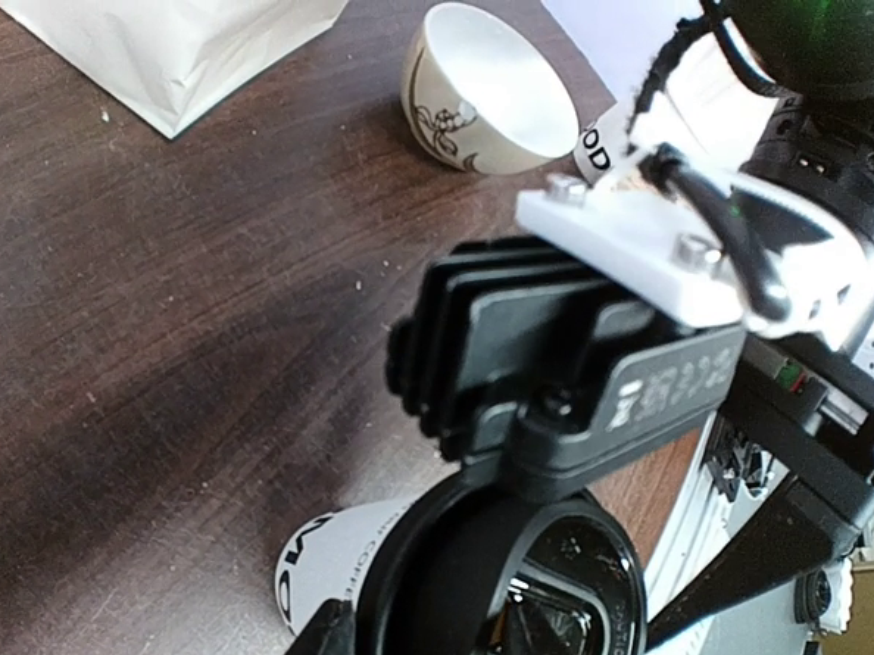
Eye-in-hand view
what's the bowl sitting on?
the bowl is on the wooden table.
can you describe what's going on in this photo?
a black gripper or camera rig with a white bracket hangs over a dark wooden surface. there's a small bowl with a floral design near the top, a white paper bag in the upper left corner and a white cup with black lettering near the bottom. more equipment and cables are crowded along the right side.
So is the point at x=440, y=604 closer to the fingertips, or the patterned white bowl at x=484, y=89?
point at x=440, y=604
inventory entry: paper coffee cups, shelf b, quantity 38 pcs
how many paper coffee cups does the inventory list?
38 pcs
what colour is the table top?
it's dark brown.
